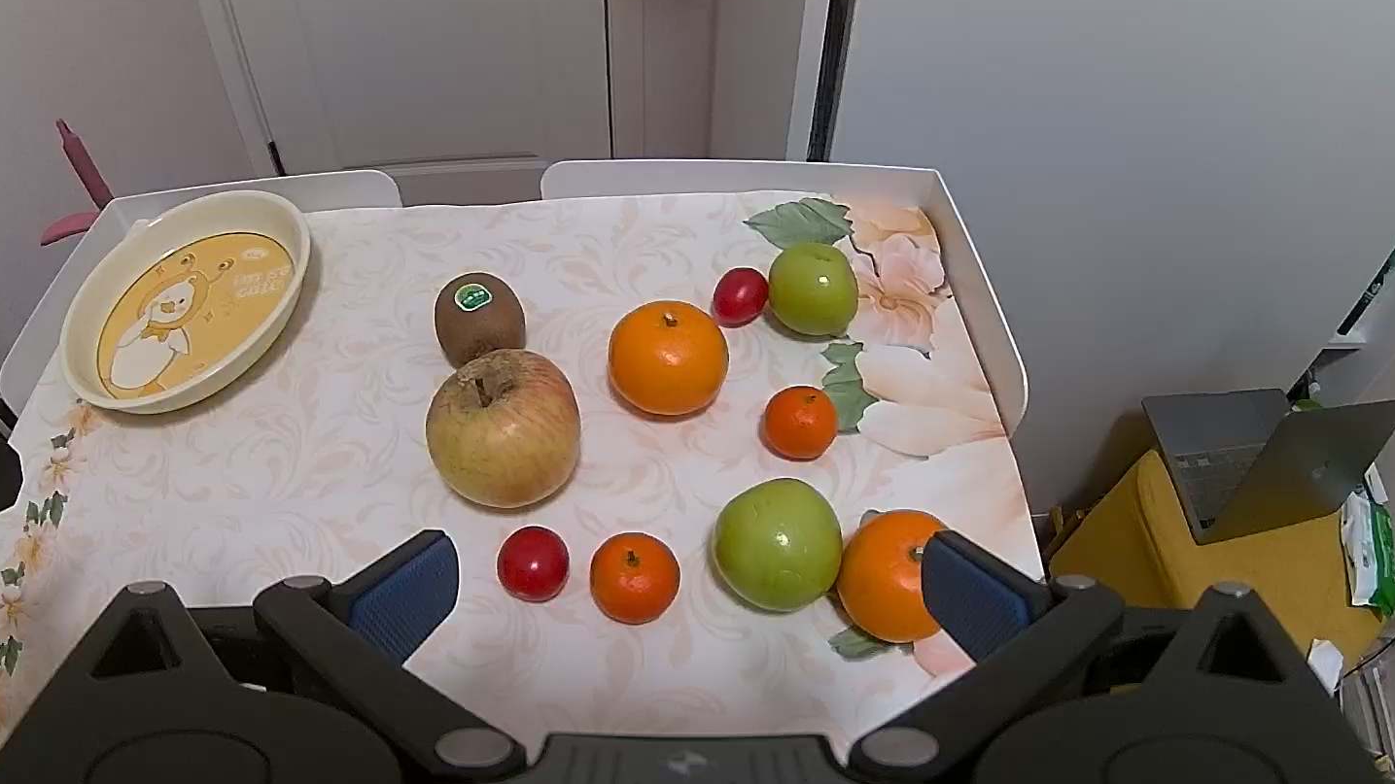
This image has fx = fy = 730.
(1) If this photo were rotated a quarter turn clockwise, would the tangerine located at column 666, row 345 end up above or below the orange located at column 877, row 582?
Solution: above
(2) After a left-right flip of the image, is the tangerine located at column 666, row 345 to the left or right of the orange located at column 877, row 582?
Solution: right
